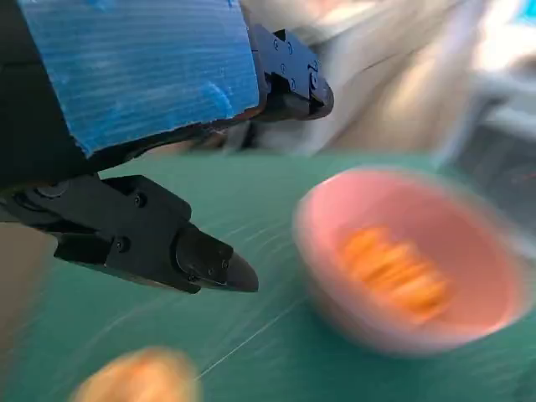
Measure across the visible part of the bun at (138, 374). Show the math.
True size ≈ 8.1 cm
Edges: (92, 374), (196, 374)
Size in the image = 196 - 92 = 104 px
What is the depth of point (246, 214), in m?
0.435
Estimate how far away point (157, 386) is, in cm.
23.3
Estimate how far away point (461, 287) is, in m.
0.313
